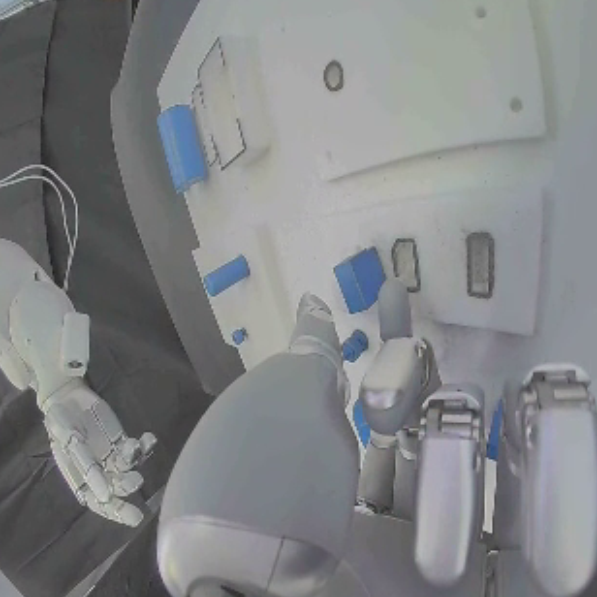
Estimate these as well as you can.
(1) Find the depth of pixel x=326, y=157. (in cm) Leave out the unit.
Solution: 13.8
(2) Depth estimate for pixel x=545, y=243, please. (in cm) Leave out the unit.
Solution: 7.6
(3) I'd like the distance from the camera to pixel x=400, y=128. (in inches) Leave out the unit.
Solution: 4.1
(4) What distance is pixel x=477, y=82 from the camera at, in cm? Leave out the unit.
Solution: 7.4
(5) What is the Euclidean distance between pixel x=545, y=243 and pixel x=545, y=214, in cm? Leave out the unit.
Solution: 1.0
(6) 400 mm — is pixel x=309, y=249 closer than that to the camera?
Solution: Yes.
